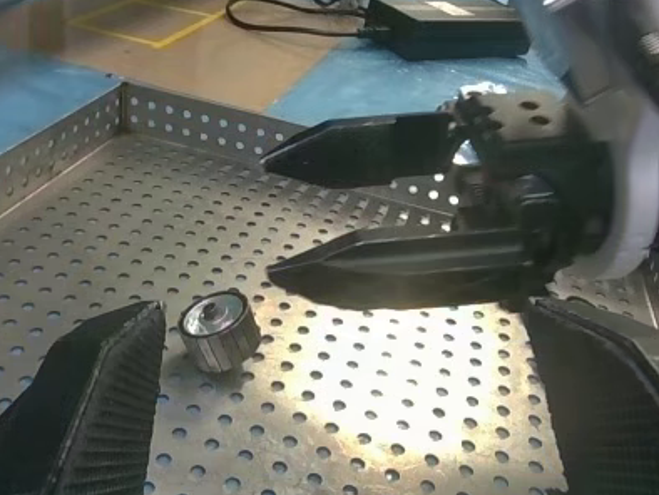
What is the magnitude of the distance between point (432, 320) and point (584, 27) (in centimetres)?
19.7

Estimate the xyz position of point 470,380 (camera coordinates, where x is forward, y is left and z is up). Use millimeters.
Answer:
(323, -68, -65)

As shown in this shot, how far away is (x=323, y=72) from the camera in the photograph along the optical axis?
0.698 metres

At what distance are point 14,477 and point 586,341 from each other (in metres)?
0.071

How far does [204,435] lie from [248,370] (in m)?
0.044

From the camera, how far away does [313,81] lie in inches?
26.26

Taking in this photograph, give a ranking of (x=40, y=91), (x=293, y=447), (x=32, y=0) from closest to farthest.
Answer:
(x=293, y=447)
(x=40, y=91)
(x=32, y=0)

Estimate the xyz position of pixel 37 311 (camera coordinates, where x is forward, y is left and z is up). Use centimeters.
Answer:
(31.2, 14.4, -3.2)

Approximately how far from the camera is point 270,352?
314 mm

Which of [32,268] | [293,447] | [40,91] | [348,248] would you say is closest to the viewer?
[348,248]

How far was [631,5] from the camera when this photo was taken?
17.9 cm

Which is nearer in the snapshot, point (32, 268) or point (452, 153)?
point (452, 153)

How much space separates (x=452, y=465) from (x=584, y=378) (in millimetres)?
198

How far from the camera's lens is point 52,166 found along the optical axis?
0.421 m

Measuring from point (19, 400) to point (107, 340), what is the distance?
0.046 ft

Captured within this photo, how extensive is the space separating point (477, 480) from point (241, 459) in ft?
0.314

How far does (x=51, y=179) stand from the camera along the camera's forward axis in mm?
422

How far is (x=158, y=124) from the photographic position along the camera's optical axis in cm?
49.5

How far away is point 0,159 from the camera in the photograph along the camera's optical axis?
370 mm

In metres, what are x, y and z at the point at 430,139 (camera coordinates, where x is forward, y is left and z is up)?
(0.270, -0.041, 0.044)

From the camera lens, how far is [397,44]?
0.809 meters

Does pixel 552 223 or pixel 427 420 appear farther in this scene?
pixel 427 420

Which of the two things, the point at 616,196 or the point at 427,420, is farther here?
the point at 427,420
